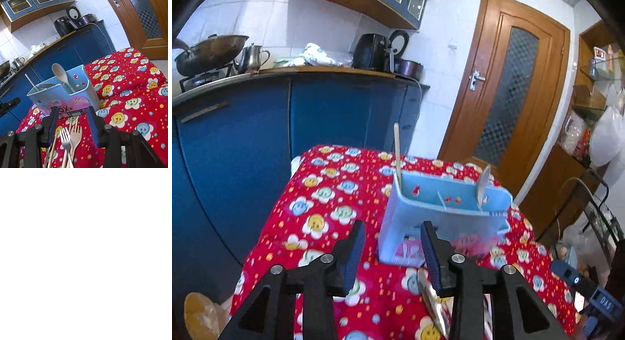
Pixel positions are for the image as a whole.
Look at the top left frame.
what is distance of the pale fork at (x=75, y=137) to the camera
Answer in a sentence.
In camera coordinates, the pale fork at (x=75, y=137) has a depth of 0.189 m.
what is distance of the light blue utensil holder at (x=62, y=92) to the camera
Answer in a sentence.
In camera coordinates, the light blue utensil holder at (x=62, y=92) has a depth of 0.216 m.
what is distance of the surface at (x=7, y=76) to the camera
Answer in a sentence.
In camera coordinates, the surface at (x=7, y=76) has a depth of 0.741 m.
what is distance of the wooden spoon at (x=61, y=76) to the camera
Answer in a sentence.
In camera coordinates, the wooden spoon at (x=61, y=76) has a depth of 0.254 m.
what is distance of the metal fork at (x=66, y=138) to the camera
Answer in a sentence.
In camera coordinates, the metal fork at (x=66, y=138) has a depth of 0.197 m.
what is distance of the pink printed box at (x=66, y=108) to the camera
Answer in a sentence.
In camera coordinates, the pink printed box at (x=66, y=108) has a depth of 0.245 m.
